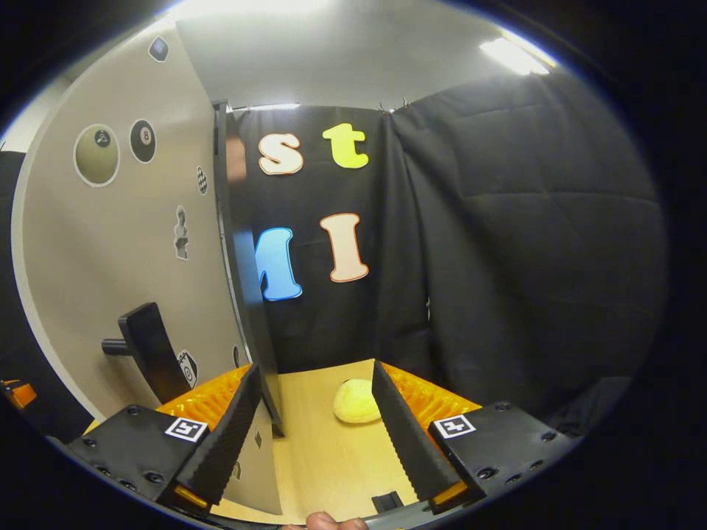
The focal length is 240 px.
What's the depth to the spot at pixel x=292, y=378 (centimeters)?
80.4 cm
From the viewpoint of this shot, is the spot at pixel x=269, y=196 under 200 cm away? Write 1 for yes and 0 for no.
1
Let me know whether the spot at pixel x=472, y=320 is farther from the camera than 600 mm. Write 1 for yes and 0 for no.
1
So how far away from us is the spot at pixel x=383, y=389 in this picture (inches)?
4.7 in
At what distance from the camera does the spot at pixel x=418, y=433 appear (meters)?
0.068 m
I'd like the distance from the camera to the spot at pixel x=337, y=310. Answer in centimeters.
97.9 cm
